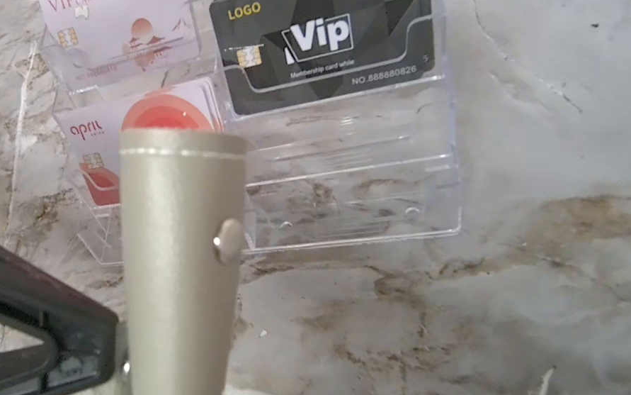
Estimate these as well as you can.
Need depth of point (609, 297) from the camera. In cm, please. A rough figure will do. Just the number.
23
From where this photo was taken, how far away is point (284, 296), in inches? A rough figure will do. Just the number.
10
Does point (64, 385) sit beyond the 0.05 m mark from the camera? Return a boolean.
True
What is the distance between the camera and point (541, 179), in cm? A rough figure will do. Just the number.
26
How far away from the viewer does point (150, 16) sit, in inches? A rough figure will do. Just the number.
9
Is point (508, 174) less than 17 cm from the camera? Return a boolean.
False
